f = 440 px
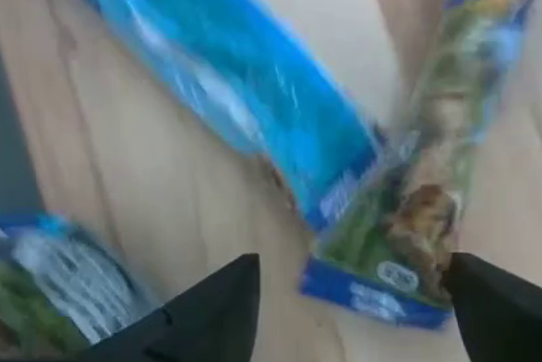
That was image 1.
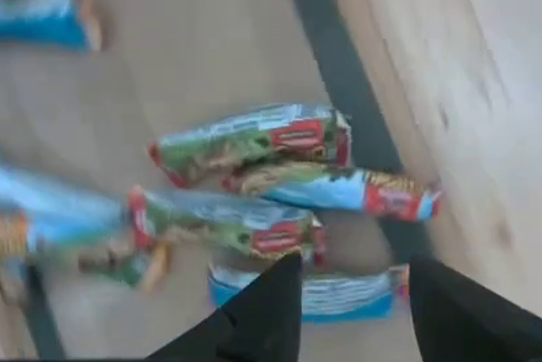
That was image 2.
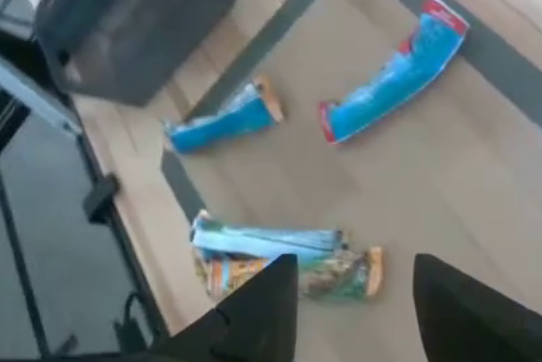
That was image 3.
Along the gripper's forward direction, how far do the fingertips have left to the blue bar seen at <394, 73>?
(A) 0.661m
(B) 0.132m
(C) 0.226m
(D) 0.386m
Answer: (C)
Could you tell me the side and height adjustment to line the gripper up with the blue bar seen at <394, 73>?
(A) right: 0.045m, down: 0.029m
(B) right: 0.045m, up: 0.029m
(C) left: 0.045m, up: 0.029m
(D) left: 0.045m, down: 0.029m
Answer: (B)
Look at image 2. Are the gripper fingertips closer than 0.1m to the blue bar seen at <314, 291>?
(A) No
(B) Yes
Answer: (A)
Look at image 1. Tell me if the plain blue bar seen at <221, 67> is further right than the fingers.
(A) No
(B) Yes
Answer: (A)
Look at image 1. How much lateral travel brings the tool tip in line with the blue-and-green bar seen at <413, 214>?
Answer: Right: 0.013m.
